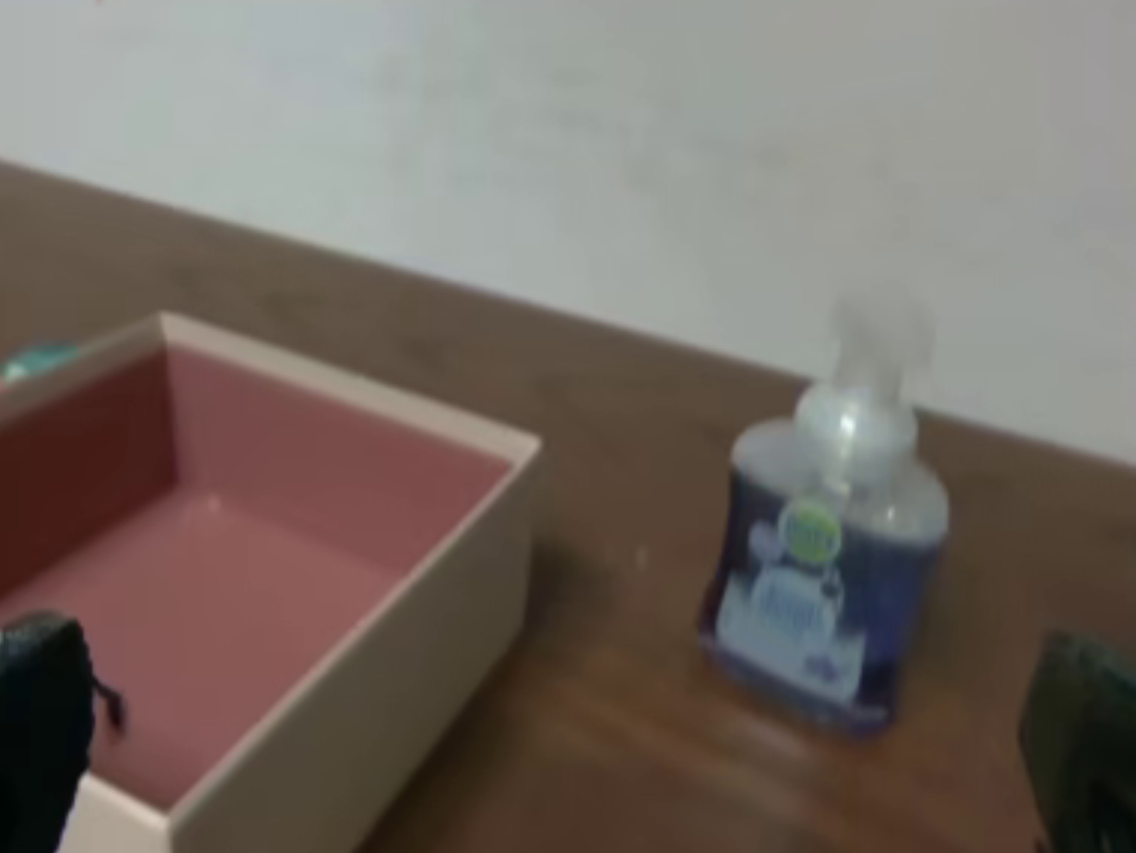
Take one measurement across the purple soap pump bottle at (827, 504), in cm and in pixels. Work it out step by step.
Actual size: about 7.5 cm
Edges: (733, 486), (946, 528)
Size in pixels = sqrt((946 - 733)^2 + (528 - 486)^2) = 217 px
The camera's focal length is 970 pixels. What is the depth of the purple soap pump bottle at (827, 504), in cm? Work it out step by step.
Distance = focal length * actual size / size in pixels = 970 * 7.5 / 217 = 33.5 cm
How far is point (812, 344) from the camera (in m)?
0.620
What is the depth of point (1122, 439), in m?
0.558
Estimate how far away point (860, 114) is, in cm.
55.6
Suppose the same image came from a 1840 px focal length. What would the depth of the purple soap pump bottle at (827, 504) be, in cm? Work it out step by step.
Distance = focal length * actual size / size in pixels = 1840 * 7.5 / 217 = 63.6 cm
